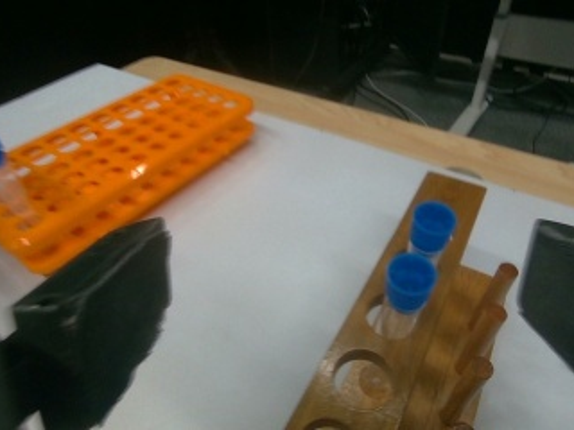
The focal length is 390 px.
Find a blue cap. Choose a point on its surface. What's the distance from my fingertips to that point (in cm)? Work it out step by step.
Where the fingertips would meet: at (335, 237), depth ≈ 11.2 cm
Blue cap: at (411, 273), depth ≈ 13.3 cm
Forward = object depth - fingertip depth = 13.3 - 11.2 = 2.1 cm
Right of the fingertips ≈ 2.8 cm
Down from the fingertips ≈ 1.4 cm
Total distance = sqrt(forward^2 + right^2 + down^2) = sqrt(2.1^2 + 2.8^2 + 1.4^2) = 3.8 cm
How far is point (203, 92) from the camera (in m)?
0.41
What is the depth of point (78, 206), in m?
0.28
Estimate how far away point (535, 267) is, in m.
0.08
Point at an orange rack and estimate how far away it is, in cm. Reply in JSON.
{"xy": [103, 167], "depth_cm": 31.8}
